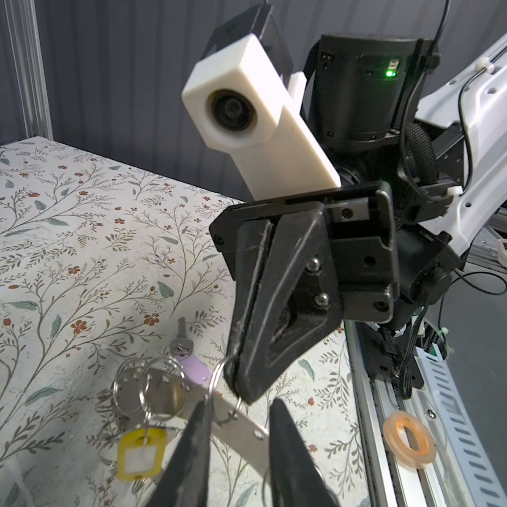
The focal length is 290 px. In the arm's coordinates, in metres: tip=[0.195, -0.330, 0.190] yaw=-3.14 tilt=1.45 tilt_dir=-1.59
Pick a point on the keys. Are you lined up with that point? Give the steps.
Keys: at (180, 341)
Where the gripper would land if lowered vertically: below the picture
Gap right in the picture: about -0.031 m
Gap up in the picture: about 0.170 m
Picture right, in the arm's axes = (cos(yaw), sin(yaw)) = (cos(-3.14), sin(-3.14)) = (-1.000, -0.002)
Picture up, in the arm's axes = (-sin(yaw), cos(yaw)) = (0.002, -1.000)
Move = gap right * picture right + gap up * picture up = -0.031 * (-1.000, -0.002) + 0.170 * (0.002, -1.000) = (0.031, -0.170) m
New position = tip + move = (0.195, -0.330) + (0.031, -0.170) = (0.226, -0.500) m
Distance to move = sqrt(0.031^2 + (-0.170)^2) = 0.173 m
Lined up (within 0.02 m)? 0.173 >= 0.02, so no
